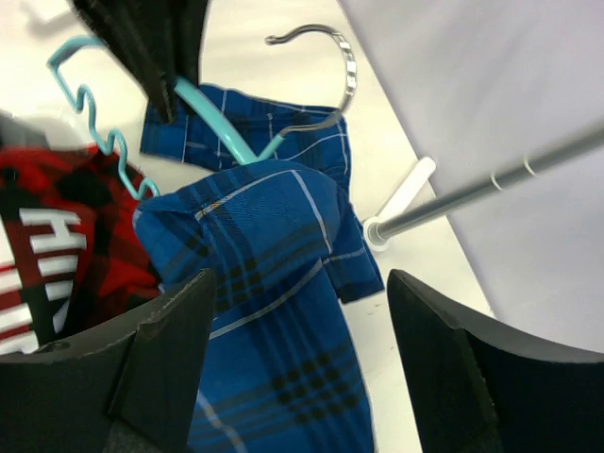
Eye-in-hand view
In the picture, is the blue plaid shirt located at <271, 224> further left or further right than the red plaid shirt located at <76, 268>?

right

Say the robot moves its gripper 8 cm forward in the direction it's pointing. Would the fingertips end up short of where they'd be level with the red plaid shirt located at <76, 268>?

no

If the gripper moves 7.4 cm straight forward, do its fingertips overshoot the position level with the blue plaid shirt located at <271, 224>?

yes

